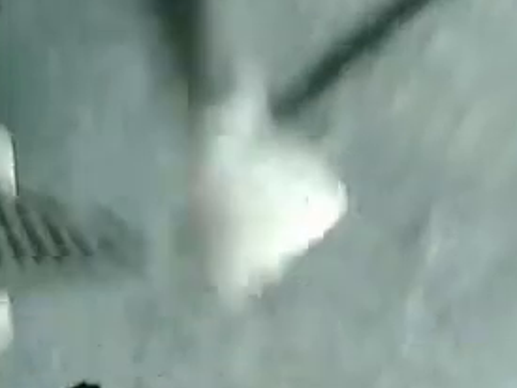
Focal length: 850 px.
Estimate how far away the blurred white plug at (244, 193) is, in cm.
22.2
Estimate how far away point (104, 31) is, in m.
0.225
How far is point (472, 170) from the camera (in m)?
0.227
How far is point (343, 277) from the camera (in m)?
0.223
